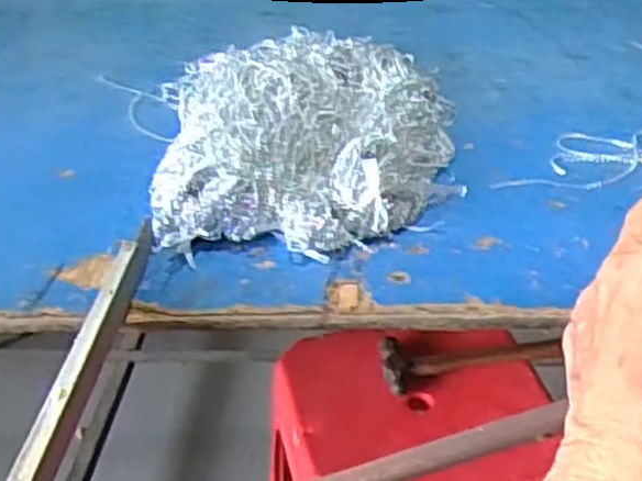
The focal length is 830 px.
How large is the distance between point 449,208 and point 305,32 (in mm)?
404

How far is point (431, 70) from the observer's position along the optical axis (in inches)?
38.17

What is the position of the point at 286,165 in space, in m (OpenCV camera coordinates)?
(-0.030, -0.066, 0.731)

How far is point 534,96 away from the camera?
0.901m

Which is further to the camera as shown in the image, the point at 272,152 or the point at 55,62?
the point at 55,62

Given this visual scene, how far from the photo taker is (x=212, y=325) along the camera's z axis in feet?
2.064

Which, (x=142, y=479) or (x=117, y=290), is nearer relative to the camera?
(x=117, y=290)

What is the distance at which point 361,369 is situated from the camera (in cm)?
88.9

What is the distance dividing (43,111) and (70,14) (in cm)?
29.1

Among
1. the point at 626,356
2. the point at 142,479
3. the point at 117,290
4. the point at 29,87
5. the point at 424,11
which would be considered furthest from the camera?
the point at 142,479

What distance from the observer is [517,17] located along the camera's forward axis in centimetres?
109.7

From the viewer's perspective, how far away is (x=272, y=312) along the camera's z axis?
2.059 feet

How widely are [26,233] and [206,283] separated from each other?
203mm

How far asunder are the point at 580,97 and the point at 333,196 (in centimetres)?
35.2

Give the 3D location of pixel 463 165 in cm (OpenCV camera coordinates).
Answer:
(13.6, -7.2, 78.6)

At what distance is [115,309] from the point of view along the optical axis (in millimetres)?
634

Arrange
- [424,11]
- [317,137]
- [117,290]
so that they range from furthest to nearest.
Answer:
[424,11] → [317,137] → [117,290]

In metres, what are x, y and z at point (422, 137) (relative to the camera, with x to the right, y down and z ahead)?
(0.101, -0.102, 0.816)

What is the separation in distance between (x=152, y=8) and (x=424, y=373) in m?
0.613

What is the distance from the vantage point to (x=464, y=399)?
88.7 cm

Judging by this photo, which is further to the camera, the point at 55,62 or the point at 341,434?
the point at 55,62

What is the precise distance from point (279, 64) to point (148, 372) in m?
0.817

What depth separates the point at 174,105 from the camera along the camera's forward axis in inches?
36.74
